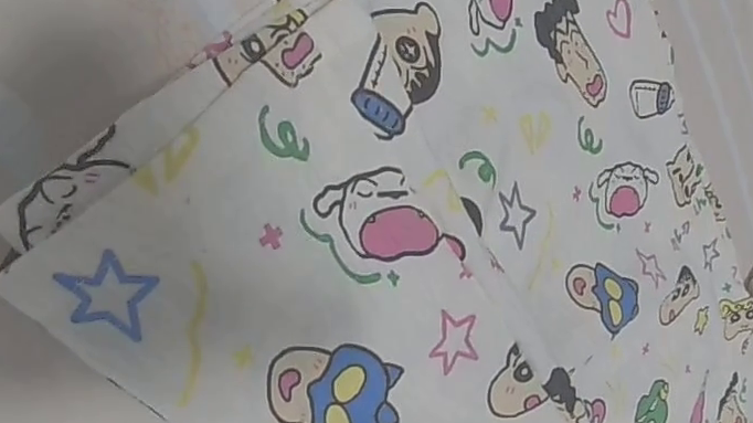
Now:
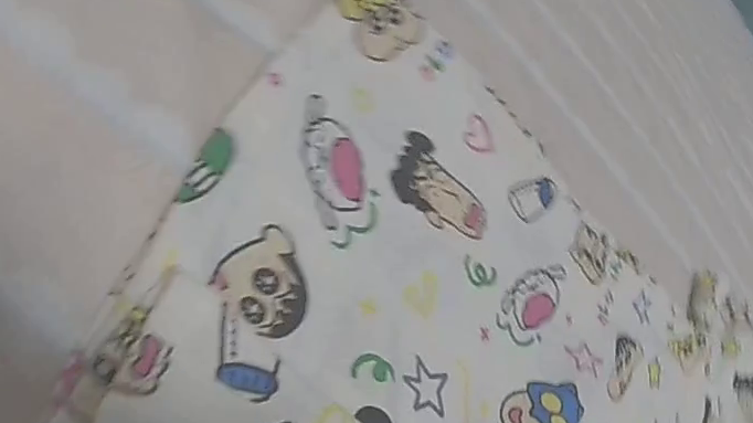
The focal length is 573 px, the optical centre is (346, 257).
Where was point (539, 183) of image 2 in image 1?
[660, 87]
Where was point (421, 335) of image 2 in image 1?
[524, 164]
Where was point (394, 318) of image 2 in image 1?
[507, 137]
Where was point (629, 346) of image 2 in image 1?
[690, 281]
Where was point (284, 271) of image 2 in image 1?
[425, 48]
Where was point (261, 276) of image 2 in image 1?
[404, 43]
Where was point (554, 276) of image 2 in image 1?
[648, 179]
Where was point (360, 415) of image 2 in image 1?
[461, 199]
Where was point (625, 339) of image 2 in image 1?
[688, 272]
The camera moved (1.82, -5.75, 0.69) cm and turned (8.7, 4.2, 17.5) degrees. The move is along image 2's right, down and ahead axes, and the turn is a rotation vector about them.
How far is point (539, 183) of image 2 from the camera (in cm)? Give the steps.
Same point in image 1: (660, 87)
Lens distortion: too large to triangulate
Depth by eye ≈ 32.8 cm
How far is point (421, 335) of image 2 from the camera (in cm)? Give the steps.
Same point in image 1: (524, 164)
Lens distortion: small
Without the rotation = (524, 164) rotated by (-8.7, -4.2, -17.5) degrees = (455, 210)
Shift in y = 210 - 335 = -125 px
Pixels from centre = 210 - 257 = -47 px
Depth = (focal length * move down - pixels from centre * move ahead) / shift = (573 * (-5.75) - (-47) * 0.69) / (-125) = (-3294.75 - (-32.43)) / (-125) = -3262.32 / (-125) = 26.1 cm
